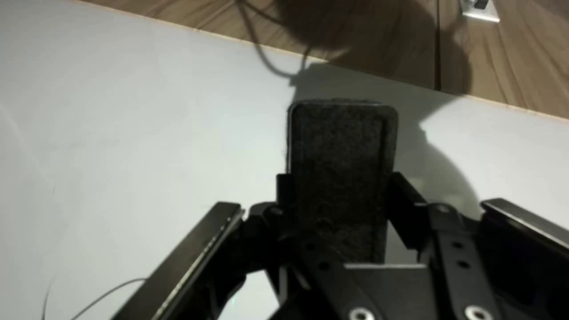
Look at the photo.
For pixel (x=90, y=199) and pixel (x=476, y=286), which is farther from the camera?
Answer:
pixel (x=90, y=199)
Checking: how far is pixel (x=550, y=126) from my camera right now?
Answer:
~50.3 cm
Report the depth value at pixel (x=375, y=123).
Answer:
~15.4 cm
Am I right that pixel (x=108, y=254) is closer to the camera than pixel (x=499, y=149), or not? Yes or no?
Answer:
yes
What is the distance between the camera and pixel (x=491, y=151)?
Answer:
~45.4 cm
